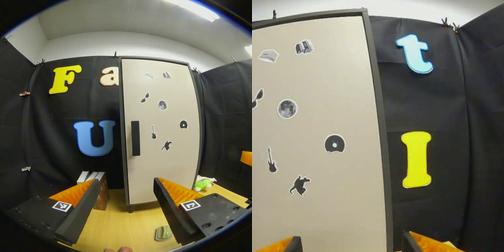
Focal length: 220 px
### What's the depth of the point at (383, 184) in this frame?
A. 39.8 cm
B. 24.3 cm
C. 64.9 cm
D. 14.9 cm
A

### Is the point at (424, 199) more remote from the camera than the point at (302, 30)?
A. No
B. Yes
B

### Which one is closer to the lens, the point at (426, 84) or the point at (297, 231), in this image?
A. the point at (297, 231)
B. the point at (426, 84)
A

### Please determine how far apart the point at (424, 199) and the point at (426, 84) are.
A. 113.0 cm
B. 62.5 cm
B

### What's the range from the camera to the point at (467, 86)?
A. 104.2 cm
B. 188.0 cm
A

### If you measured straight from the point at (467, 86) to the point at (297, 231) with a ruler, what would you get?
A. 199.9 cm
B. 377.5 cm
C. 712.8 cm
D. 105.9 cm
D

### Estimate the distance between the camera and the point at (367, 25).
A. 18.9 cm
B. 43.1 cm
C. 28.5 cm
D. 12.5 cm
B

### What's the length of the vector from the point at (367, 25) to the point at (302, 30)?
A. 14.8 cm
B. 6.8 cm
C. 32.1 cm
A

